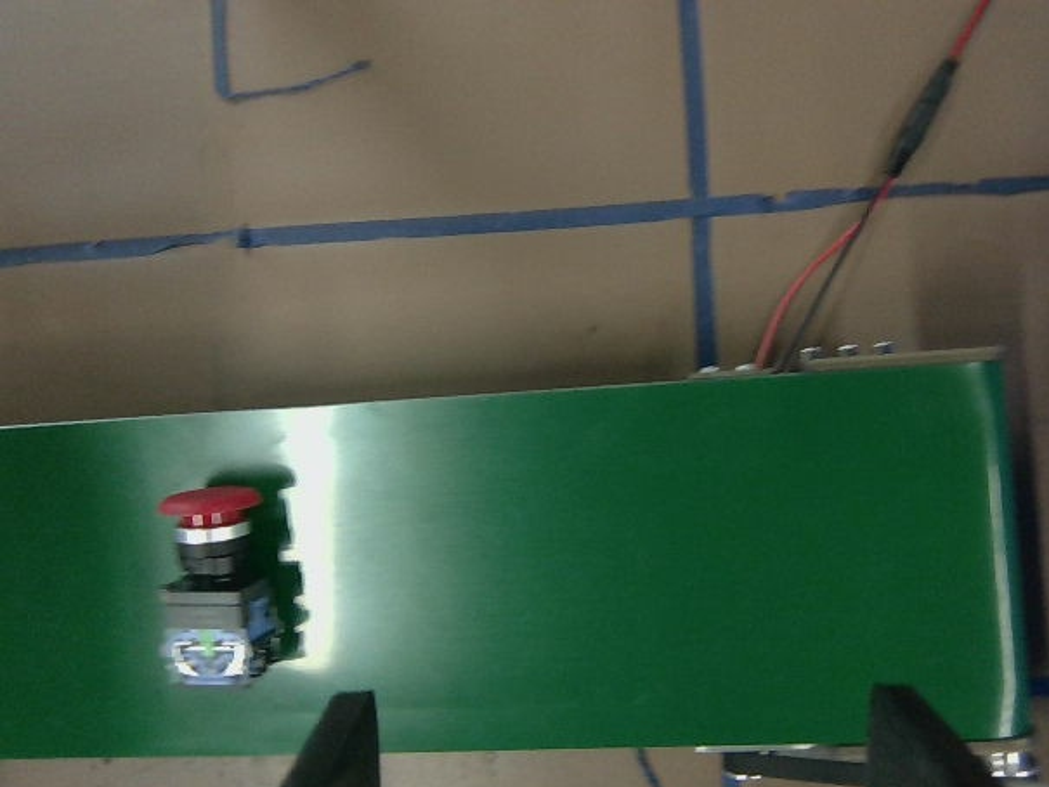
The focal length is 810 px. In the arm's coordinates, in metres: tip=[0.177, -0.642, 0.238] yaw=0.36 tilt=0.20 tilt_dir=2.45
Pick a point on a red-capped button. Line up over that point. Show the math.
Red-capped button: pixel (214, 507)
Spot straight below the gripper: (630, 580)
Gap right in the image ≈ -0.169 m
Gap up in the image ≈ 0.033 m
Image right, in the arm's axes = (cos(yaw), sin(yaw)) = (cos(0.36), sin(0.36)) = (0.936, 0.352)
Image up, in the arm's axes = (-sin(yaw), cos(yaw)) = (-0.352, 0.936)
Move = gap right × image right + gap up × image up = -0.169 × (0.936, 0.352) + 0.033 × (-0.352, 0.936) = (-0.170, -0.029) m
Goal = tip + move = (0.177, -0.642) + (-0.170, -0.029) = (0.007, -0.671) m
Distance to move = √((-0.170)² + (-0.029)²) = 0.172 m
Lined up to begin with (within 0.02 m)? 0.172 ≥ 0.02, so no
